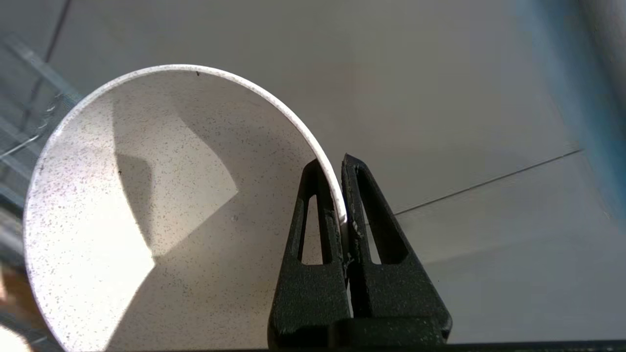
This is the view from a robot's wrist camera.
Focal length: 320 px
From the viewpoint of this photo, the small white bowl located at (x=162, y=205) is 180 millimeters away.
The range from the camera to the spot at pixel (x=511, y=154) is 253 millimeters.
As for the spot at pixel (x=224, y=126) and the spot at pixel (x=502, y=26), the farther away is the spot at pixel (x=502, y=26).
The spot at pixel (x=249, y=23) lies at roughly 227 millimeters from the camera.
